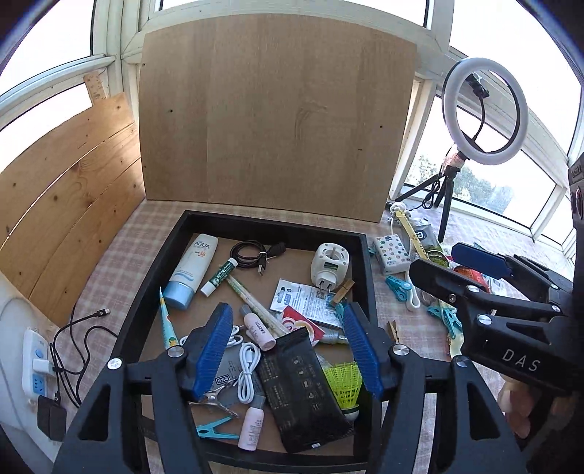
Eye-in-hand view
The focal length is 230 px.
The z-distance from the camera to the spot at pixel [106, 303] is 0.273 m.
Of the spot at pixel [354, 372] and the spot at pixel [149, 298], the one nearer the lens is the spot at pixel [354, 372].
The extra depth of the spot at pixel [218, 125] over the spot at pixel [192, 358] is 0.293 m.
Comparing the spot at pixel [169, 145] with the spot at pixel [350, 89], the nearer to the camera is the spot at pixel [350, 89].
